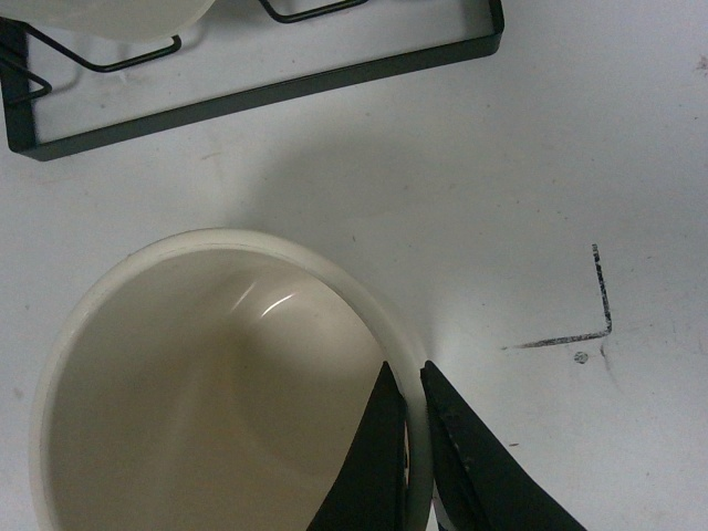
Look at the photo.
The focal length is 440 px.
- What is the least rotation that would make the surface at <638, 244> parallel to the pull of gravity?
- About 90°
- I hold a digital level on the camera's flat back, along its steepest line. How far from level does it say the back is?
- About 10°
